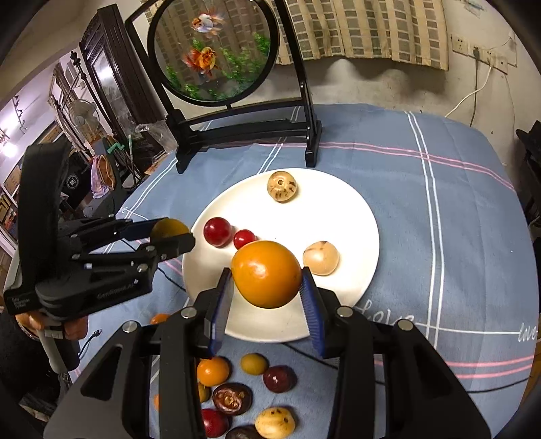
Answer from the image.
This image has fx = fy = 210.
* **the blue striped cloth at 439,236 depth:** 20.0 cm
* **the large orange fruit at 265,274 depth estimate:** 9.9 cm
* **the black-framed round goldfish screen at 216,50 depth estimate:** 28.9 cm
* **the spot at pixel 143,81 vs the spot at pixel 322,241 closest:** The spot at pixel 322,241
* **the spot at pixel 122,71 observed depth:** 87.5 cm
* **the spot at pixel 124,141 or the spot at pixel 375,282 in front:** The spot at pixel 375,282
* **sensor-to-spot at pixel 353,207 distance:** 25.4 cm
